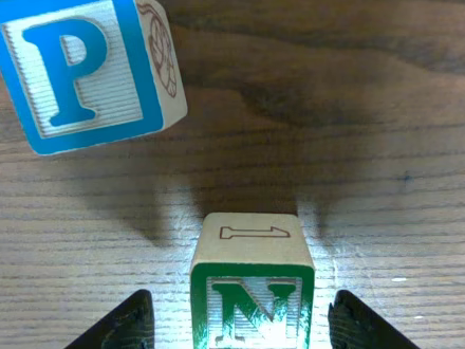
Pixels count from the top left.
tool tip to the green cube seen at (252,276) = 0.020 metres
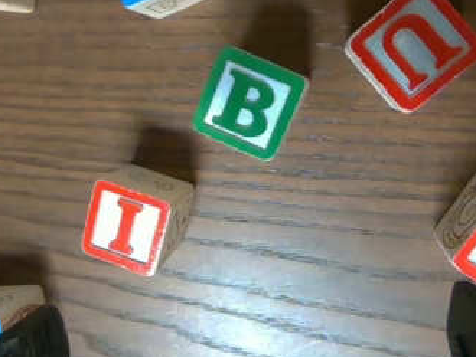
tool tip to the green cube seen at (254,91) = 0.081 metres
